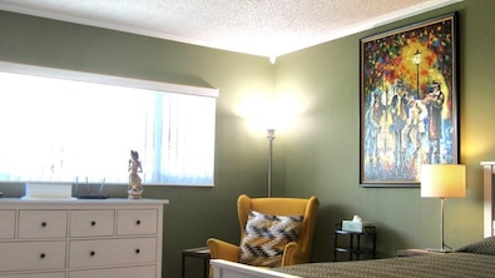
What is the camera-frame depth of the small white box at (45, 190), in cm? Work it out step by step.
Edge pixels: (24, 190), (72, 191)
Real size parallel to the image plane ≈ 35.1 cm
Apparent size = √((72 − 24)² + (191 − 190)²) = 48 px
Focal length ≈ 560 px
Distance = focal length × real size / apparent size = 560 × 35.1 / 48 = 409.5 cm
